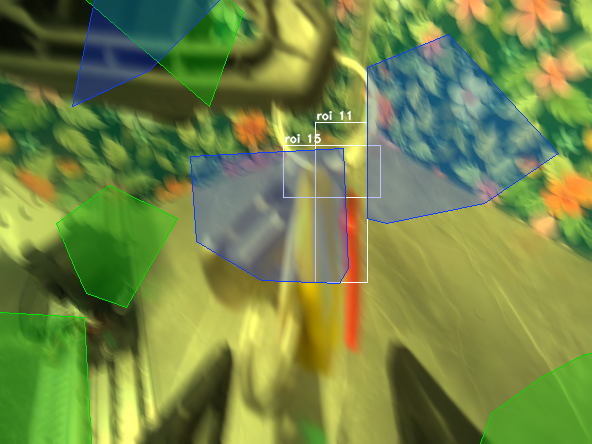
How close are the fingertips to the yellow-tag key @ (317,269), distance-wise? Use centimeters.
Approximately 5.1 centimeters
